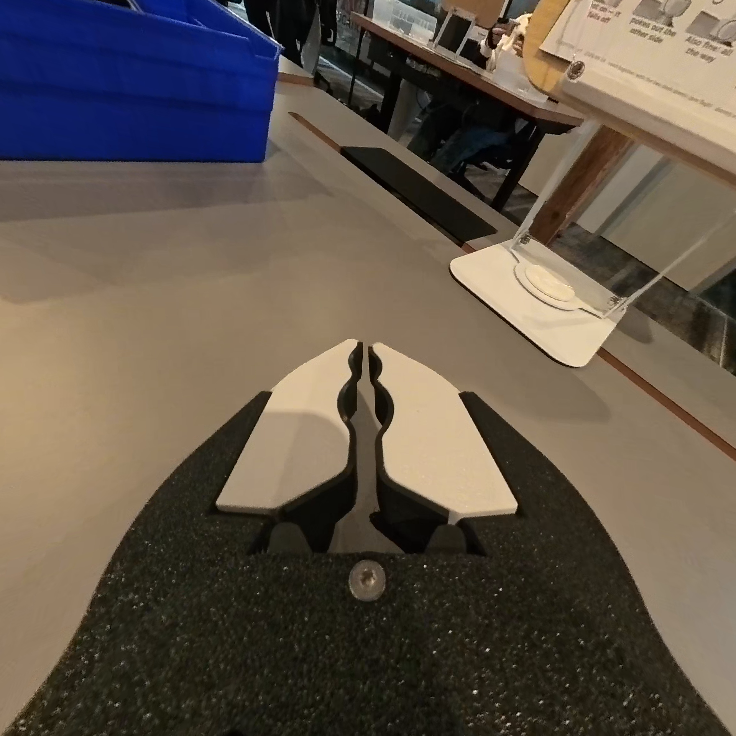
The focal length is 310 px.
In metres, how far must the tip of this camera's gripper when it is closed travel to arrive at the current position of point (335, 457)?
0.076

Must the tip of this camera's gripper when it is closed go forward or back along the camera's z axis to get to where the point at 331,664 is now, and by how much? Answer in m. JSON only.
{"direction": "back", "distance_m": 0.103}

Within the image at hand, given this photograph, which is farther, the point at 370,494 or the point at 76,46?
the point at 76,46

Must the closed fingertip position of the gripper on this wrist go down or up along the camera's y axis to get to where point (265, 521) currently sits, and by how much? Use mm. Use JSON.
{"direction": "down", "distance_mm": 40}

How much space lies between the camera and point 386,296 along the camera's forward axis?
27.2 cm

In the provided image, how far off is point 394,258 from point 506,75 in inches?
68.75

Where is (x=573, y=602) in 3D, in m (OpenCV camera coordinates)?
(0.033, 0.037, 0.049)

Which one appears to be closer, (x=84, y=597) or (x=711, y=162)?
(x=84, y=597)

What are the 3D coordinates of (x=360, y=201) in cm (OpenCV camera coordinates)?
(-1.0, -20.2, 37.4)

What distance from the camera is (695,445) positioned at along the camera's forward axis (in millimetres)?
266

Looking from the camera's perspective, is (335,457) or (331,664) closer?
(331,664)

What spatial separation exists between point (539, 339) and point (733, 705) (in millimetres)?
240

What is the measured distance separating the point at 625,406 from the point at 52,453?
38.9 cm

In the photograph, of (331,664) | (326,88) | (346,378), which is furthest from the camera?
(326,88)

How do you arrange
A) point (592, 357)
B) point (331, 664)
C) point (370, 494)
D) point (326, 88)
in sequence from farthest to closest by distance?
point (326, 88), point (592, 357), point (370, 494), point (331, 664)

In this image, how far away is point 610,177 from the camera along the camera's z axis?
273.5 centimetres

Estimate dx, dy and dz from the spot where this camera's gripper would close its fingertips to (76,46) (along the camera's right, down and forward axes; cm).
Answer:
(-20.2, -21.3, 7.2)

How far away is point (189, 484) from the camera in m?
0.067

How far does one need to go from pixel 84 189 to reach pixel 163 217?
6.1 centimetres

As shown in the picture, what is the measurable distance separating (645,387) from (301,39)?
379.2cm

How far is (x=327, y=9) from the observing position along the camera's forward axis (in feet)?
8.818

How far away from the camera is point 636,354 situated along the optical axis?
338mm

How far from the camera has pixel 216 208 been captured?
0.280 metres

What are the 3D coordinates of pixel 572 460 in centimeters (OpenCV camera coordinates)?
(14.3, 6.5, 21.6)

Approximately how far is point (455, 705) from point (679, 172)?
3882mm

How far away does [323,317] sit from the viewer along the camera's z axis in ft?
0.765

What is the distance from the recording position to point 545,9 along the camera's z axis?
274 millimetres
